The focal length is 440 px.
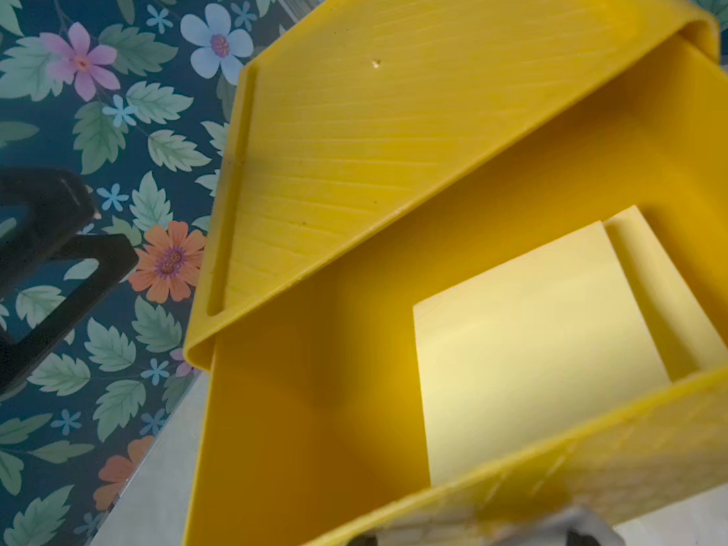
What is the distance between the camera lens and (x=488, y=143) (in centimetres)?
13.0

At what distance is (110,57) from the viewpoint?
58.8 centimetres

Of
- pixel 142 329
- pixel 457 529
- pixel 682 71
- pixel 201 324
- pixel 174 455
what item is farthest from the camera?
pixel 142 329

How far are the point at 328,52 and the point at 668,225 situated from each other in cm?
17.7

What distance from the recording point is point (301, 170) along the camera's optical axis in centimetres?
18.7

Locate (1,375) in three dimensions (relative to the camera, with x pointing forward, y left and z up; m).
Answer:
(0.207, 0.139, -0.040)

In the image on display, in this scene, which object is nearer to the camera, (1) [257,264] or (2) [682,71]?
(2) [682,71]

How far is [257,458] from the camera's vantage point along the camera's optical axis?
0.167 metres

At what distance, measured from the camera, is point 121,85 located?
0.598 meters

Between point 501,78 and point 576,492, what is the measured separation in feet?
0.384

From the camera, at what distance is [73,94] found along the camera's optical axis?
57.5 cm

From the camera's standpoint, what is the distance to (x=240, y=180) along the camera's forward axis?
21.7cm

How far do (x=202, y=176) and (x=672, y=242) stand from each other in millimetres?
619

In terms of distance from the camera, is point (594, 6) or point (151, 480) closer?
point (594, 6)

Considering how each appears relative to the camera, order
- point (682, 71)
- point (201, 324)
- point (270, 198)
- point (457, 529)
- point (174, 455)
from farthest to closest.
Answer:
point (174, 455)
point (270, 198)
point (201, 324)
point (682, 71)
point (457, 529)

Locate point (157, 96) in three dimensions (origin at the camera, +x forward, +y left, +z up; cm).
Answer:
(62.1, 24.1, 19.7)

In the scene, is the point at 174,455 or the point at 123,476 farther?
the point at 123,476

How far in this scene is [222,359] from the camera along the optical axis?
6.94 inches

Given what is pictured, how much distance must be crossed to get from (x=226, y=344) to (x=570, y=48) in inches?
5.97

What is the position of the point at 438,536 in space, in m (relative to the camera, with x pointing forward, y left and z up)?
(0.103, -0.018, -0.060)

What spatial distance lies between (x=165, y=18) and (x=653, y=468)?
681mm

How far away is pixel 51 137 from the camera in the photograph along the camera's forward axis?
569 millimetres

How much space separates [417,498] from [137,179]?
0.617 m
